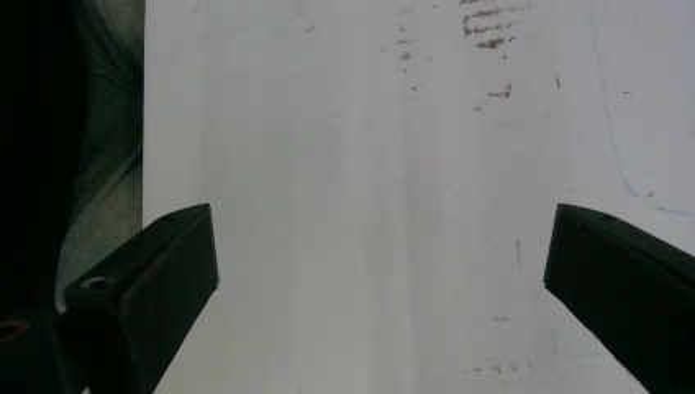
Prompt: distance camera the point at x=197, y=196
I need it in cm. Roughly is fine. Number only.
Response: 23

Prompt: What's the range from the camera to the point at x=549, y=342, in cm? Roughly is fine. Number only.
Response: 20

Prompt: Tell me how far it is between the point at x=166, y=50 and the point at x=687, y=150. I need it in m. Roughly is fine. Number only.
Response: 0.34

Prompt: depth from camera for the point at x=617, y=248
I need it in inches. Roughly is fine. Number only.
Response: 3

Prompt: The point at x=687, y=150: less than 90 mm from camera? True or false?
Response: false

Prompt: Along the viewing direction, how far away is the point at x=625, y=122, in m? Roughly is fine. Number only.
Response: 0.21

